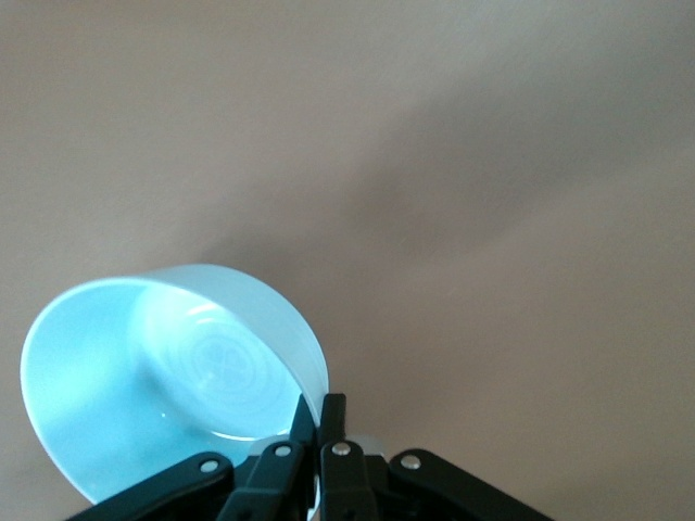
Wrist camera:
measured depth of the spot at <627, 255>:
34.8 cm.
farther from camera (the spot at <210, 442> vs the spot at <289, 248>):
The spot at <289, 248>.
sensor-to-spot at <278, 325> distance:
15.6 cm.
